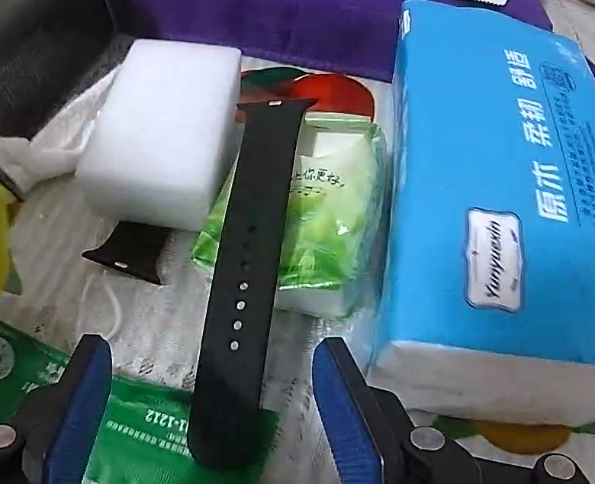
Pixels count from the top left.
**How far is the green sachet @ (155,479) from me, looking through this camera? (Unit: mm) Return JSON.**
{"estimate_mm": 124}

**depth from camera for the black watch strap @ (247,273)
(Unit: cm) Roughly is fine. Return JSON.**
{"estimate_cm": 14}

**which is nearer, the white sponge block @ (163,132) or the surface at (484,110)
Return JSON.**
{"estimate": "surface at (484,110)"}

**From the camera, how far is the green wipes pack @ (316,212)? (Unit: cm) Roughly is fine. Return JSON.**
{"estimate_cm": 16}

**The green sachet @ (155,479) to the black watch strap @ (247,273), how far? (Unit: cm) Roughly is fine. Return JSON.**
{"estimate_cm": 7}

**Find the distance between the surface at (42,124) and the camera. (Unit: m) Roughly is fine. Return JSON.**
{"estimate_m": 0.21}

